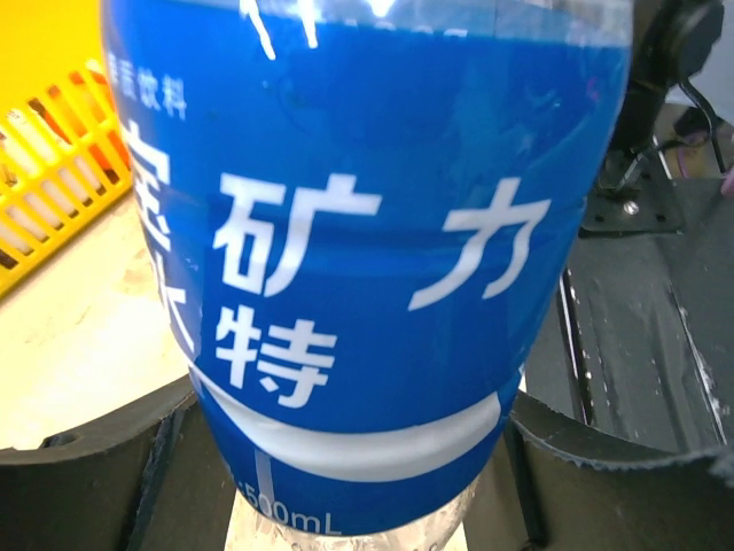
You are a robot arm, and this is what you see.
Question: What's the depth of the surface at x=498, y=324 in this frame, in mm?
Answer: 60 mm, roughly.

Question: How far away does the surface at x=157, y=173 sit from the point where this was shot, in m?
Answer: That's 0.053 m.

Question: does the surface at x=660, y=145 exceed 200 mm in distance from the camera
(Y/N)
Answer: Y

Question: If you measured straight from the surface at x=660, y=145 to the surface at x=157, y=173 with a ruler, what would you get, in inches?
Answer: Roughly 15.3 in in a straight line.

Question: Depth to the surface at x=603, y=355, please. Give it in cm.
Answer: The surface at x=603, y=355 sits about 26.5 cm away.

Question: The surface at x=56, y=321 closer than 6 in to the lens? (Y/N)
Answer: N

